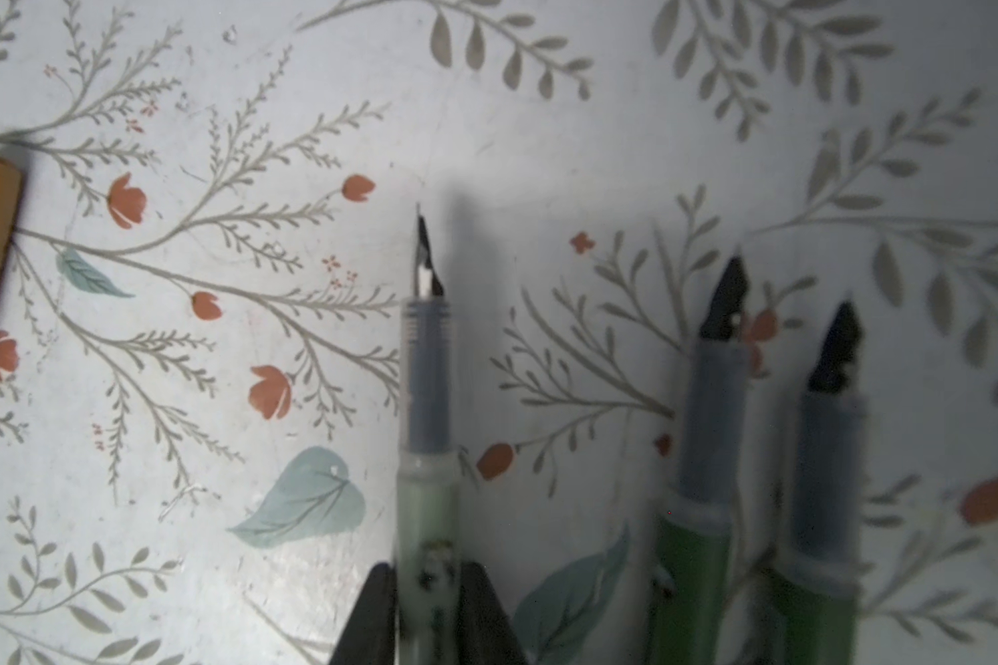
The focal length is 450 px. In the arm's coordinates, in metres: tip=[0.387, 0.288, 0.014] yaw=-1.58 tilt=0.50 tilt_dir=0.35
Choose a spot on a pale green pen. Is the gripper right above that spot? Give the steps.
Pale green pen: at (428, 550)
Spot straight below the gripper: (435, 592)
Gap right in the picture ≈ 0.002 m
Gap up in the picture ≈ 0.016 m
Picture right, in the arm's axes = (cos(yaw), sin(yaw)) = (cos(-1.58), sin(-1.58)) = (-0.009, -1.000)
Picture up, in the arm's axes = (-sin(yaw), cos(yaw)) = (1.000, -0.009)
Move = gap right · picture right + gap up · picture up = 0.002 · (-0.009, -1.000) + 0.016 · (1.000, -0.009) = (0.016, -0.002) m
Target = tip + move = (0.387, 0.288) + (0.016, -0.002) = (0.403, 0.286) m
Distance to move = √(0.016² + (-0.002)²) = 0.016 m
Lined up (within 0.02 m)? 0.016 < 0.02, so yes
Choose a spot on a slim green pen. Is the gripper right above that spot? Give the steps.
Slim green pen: at (690, 567)
Spot straight below the gripper: (435, 592)
Gap right in the picture ≈ 0.048 m
Gap up in the picture ≈ 0.012 m
Picture right, in the arm's axes = (cos(yaw), sin(yaw)) = (cos(-1.58), sin(-1.58)) = (-0.009, -1.000)
Picture up, in the arm's axes = (-sin(yaw), cos(yaw)) = (1.000, -0.009)
Move = gap right · picture right + gap up · picture up = 0.048 · (-0.009, -1.000) + 0.012 · (1.000, -0.009) = (0.012, -0.048) m
Target = tip + move = (0.387, 0.288) + (0.012, -0.048) = (0.399, 0.240) m
Distance to move = √(0.012² + (-0.048)²) = 0.049 m
Lined up (within 0.02 m)? 0.049 ≥ 0.02, so no
